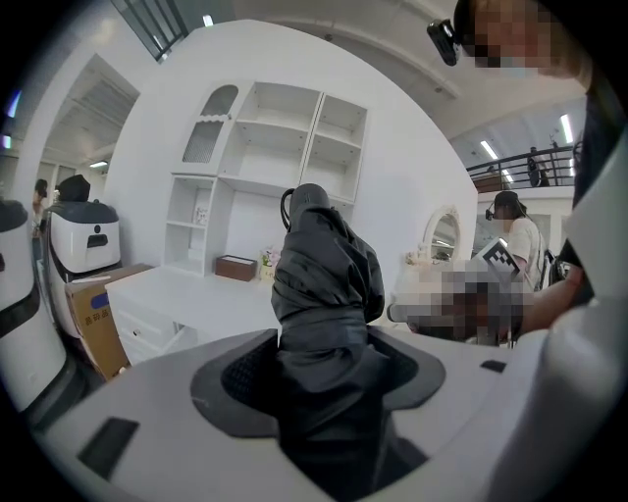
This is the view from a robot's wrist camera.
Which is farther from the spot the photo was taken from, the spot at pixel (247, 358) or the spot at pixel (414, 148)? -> the spot at pixel (414, 148)
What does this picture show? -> A fisheye view of an indoor space shows a black-wrapped robotic part in front of a white desk with shelves, with white machines to the left and people to the right.
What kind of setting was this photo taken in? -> It was taken indoors, in a bright room with white walls and white furniture.
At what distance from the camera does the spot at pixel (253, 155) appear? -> 80.2 cm
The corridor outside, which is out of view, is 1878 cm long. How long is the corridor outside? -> The corridor outside is 1878 cm long.
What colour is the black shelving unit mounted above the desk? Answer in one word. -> White
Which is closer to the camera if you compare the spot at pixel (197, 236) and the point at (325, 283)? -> the point at (325, 283)
